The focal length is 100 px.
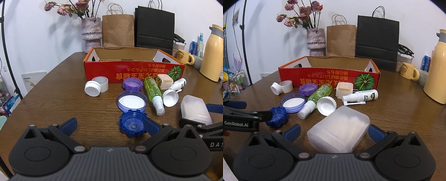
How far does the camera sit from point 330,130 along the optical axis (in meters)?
0.138

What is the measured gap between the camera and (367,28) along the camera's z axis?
1.567 feet

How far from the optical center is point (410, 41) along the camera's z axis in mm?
493

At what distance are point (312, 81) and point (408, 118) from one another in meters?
0.298

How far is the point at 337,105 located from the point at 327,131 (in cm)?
12.3

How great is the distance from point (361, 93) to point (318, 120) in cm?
12.7

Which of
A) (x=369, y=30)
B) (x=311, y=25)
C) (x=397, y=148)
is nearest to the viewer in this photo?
(x=397, y=148)

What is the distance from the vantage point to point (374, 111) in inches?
9.42

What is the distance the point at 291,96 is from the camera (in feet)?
0.902

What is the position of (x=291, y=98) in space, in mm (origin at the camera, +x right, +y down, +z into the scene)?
(-123, -6, 277)

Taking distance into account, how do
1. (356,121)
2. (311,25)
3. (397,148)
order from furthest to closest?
1. (311,25)
2. (356,121)
3. (397,148)

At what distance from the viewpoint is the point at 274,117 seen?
0.199m

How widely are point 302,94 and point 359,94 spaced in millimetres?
153

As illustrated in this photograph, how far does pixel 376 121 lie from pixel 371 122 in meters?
0.014

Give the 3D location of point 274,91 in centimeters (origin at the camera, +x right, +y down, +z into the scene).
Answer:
(-19.4, -2.7, 29.3)

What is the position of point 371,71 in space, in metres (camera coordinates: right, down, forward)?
(0.137, -0.109, 0.363)

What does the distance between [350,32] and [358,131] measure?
2.113 feet

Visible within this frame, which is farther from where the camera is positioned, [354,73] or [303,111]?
[354,73]

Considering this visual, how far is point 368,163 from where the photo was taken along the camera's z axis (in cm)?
4.7

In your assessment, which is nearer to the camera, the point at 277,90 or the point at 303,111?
the point at 303,111

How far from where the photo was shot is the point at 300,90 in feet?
0.927

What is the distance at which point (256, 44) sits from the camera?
0.874 metres

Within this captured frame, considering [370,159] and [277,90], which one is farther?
[277,90]
